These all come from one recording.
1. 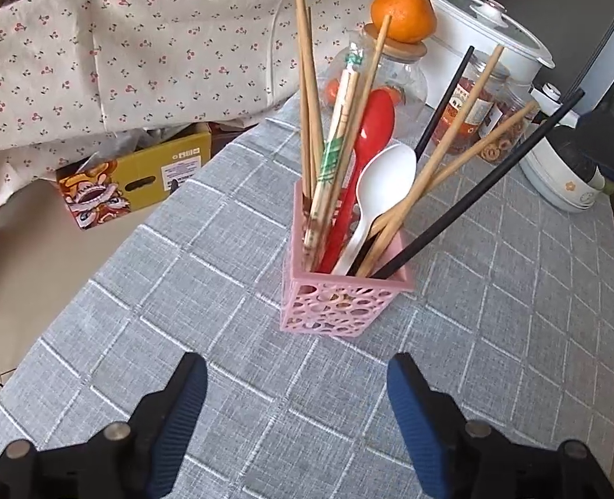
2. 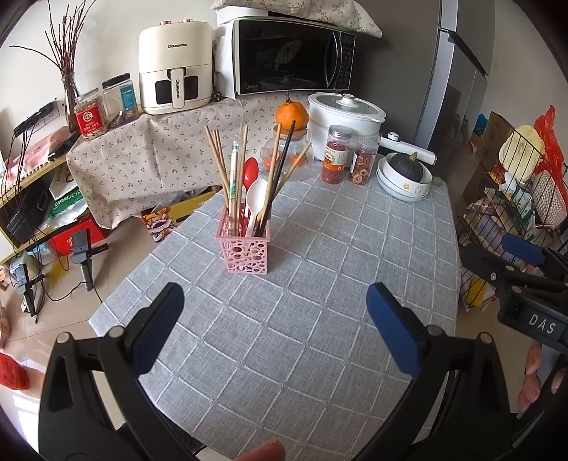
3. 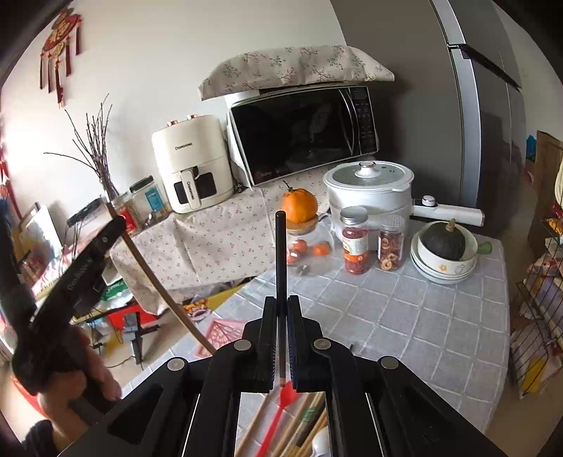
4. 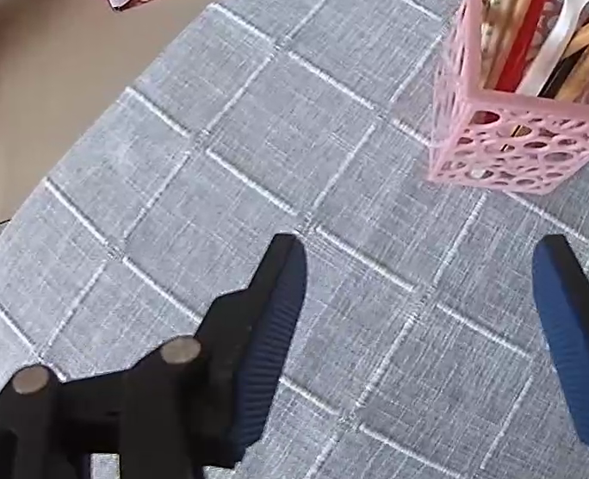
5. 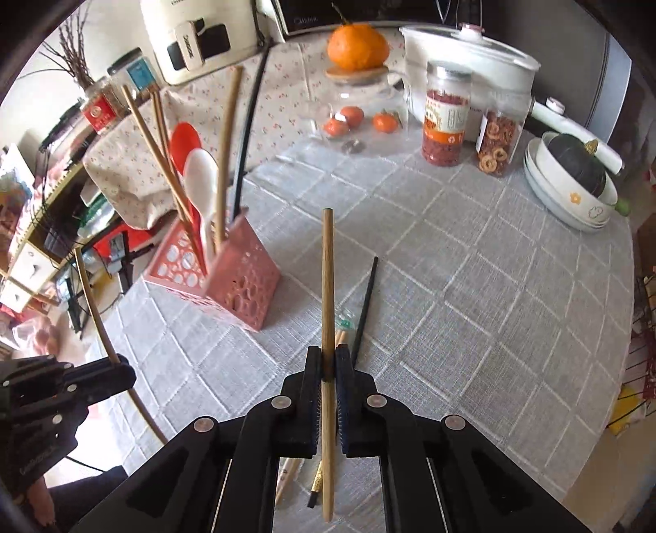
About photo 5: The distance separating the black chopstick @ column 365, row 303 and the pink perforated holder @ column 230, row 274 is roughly 0.12 m.
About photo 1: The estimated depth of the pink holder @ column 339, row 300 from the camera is 0.24 m.
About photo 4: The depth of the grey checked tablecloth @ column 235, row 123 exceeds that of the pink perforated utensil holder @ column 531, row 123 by 0.09 m.
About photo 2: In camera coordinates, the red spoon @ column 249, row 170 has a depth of 0.32 m.
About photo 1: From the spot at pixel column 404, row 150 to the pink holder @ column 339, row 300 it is 0.11 m.
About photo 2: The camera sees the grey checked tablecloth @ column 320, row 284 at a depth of 0.36 m.
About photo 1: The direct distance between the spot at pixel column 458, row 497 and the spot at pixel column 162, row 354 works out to 0.25 m.
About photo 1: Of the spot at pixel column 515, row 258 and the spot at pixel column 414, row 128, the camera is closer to the spot at pixel column 515, row 258.
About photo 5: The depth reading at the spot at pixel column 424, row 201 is 0.28 m.
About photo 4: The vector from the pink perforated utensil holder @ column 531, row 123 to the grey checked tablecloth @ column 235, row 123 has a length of 0.15 m.
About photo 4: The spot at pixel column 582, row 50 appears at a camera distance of 0.19 m.
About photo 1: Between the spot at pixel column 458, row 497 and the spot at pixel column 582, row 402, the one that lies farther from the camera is the spot at pixel column 582, row 402.
